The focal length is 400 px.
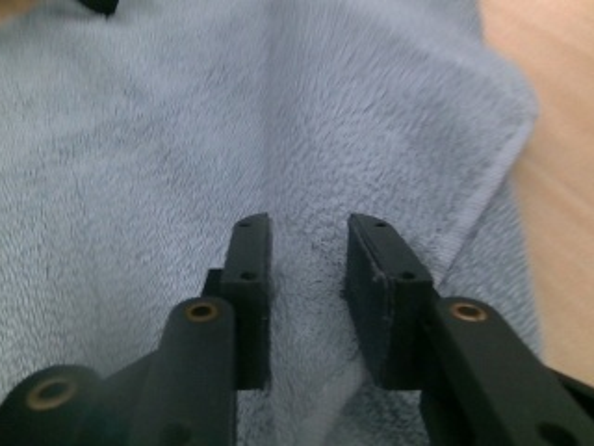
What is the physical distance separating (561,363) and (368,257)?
0.230ft

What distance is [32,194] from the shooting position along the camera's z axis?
0.149 m

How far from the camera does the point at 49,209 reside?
0.142 meters

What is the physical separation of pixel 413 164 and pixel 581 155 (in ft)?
0.207

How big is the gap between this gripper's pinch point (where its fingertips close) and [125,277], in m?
0.055

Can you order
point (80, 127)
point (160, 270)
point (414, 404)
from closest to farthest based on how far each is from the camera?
1. point (414, 404)
2. point (160, 270)
3. point (80, 127)

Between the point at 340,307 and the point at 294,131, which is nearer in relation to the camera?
the point at 340,307

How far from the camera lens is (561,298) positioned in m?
0.121

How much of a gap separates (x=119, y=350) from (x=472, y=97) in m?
0.143

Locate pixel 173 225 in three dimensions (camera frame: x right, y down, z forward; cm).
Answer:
(-4.0, 0.1, 12.9)

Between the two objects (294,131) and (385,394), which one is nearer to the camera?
(385,394)

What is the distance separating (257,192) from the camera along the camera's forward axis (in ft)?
0.450

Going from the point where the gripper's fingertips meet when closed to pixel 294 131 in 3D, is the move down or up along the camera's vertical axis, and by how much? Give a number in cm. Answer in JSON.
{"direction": "up", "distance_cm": 4.1}

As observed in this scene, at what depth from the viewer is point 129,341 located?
10.6 centimetres

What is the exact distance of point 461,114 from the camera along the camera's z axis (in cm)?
14.3

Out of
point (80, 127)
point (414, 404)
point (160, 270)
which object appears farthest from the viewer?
point (80, 127)

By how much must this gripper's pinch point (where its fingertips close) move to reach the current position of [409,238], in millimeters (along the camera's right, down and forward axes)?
(29, -2, 3)

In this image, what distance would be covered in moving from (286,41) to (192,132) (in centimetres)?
6.3

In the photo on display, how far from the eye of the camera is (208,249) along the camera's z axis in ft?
0.398

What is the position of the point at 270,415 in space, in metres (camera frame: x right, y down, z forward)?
(-0.006, 0.043, 0.089)

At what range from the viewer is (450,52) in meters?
0.168

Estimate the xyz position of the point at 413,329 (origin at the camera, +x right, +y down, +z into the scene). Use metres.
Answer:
(0.021, 0.020, 0.075)

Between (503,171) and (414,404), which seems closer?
(414,404)

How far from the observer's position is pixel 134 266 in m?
0.120

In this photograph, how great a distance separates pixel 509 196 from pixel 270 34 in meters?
0.129

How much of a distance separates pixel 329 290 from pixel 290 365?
2.1 cm

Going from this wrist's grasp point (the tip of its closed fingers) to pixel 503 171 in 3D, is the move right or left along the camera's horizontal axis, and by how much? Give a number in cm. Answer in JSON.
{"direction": "right", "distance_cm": 5.8}
